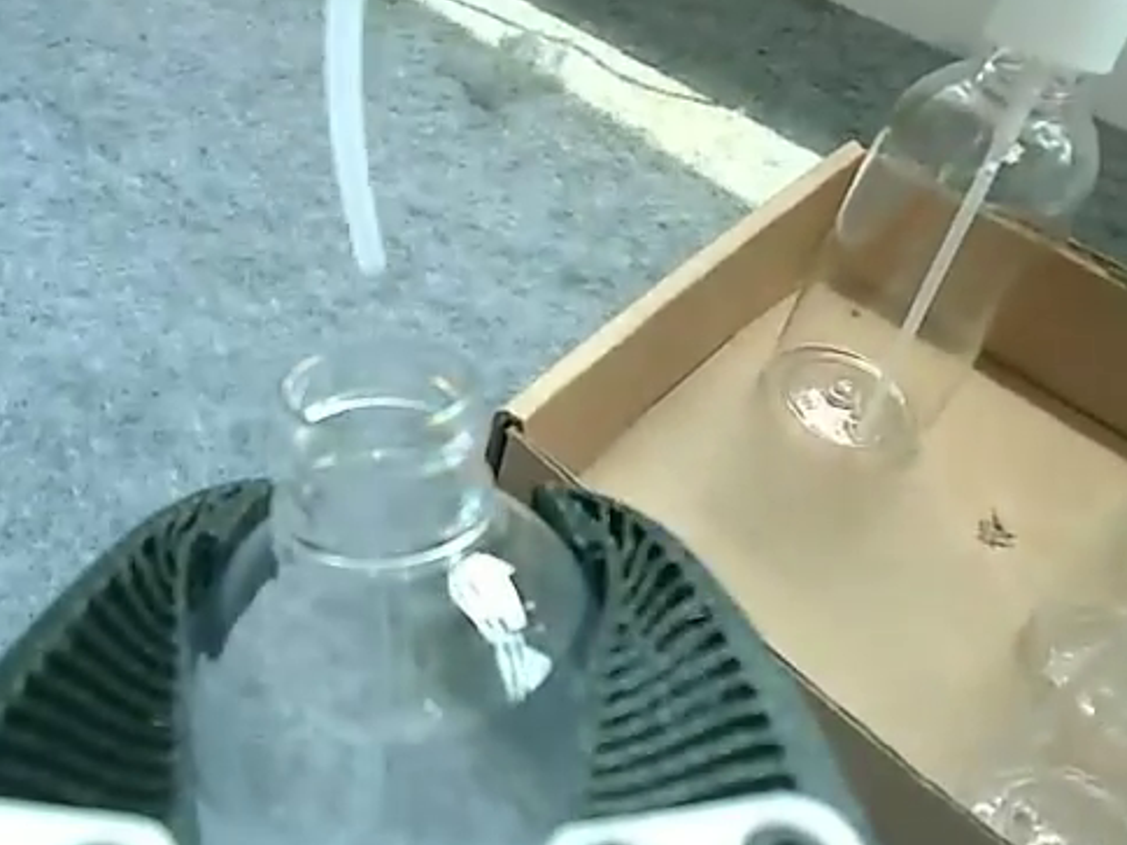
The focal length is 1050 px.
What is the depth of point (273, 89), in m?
0.351
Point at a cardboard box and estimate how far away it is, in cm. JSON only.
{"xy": [892, 587], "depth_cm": 22.9}
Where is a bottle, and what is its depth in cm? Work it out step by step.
Location: (390, 687)
Edges: (210, 600), (590, 600)
Span in the image = 590 - 210 = 380 px
Actual span ~ 3.8 cm
Depth = focal length * actual span / span in the image = 1050 * 3.8 / 380 = 10.5 cm
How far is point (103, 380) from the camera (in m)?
0.251
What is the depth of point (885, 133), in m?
0.219
